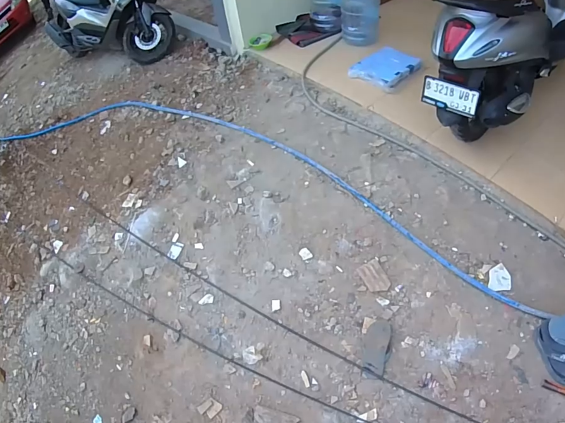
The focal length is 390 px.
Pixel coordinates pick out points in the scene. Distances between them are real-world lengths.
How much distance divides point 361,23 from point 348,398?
2.195m

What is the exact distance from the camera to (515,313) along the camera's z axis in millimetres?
1264

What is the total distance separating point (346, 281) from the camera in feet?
5.122

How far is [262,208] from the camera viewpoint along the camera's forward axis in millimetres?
1873

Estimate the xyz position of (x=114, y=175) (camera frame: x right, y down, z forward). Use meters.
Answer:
(-1.056, -0.236, 2.250)

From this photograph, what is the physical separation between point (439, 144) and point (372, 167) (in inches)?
14.61

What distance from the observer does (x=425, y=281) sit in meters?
1.461

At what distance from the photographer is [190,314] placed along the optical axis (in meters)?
1.603

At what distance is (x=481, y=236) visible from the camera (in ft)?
4.985

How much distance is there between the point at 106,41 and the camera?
2951 mm

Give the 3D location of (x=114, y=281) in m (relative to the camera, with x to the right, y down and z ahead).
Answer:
(-0.851, 0.319, 1.784)

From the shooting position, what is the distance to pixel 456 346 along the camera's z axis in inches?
50.43

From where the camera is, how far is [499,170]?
1.667 metres

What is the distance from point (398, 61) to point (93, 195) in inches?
78.85

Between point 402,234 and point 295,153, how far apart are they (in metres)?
0.743

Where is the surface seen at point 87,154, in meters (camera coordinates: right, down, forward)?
(-1.397, -0.410, 2.479)
